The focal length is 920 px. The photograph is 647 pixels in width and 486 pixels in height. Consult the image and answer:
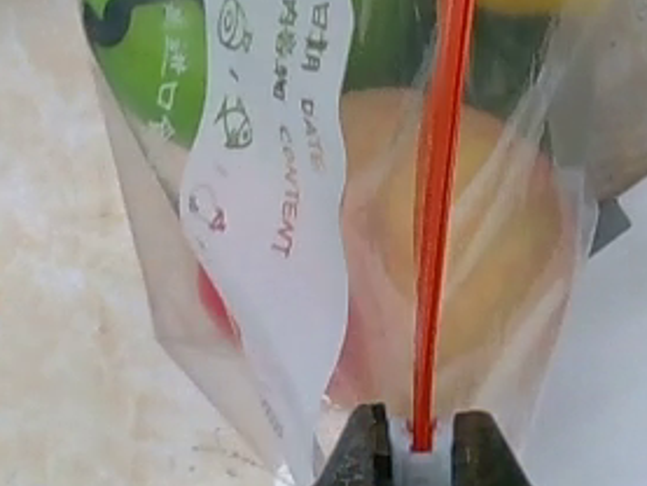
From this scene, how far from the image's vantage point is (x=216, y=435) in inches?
14.83

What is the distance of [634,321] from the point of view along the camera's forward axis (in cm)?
36.7

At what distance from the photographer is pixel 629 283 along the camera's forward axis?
0.366 meters

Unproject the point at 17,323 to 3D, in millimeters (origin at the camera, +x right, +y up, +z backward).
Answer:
(-118, -32, -377)

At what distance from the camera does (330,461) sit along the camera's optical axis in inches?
4.26

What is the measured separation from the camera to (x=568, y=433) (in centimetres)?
36.9

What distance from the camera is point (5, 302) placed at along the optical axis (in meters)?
0.377

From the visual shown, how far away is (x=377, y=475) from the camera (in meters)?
0.105

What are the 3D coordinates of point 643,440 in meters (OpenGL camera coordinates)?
(0.135, -0.083, -0.369)

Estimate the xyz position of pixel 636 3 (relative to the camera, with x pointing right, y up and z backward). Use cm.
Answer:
(12.7, 9.8, -36.2)

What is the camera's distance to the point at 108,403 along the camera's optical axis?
377 mm

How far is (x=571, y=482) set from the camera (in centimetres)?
37.0
